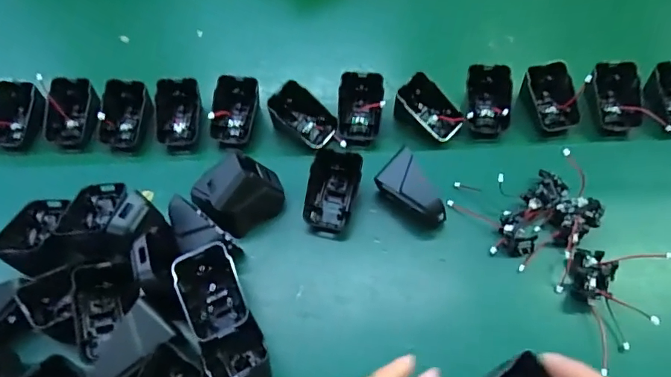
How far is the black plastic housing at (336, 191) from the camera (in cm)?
42.0
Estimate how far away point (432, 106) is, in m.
0.451
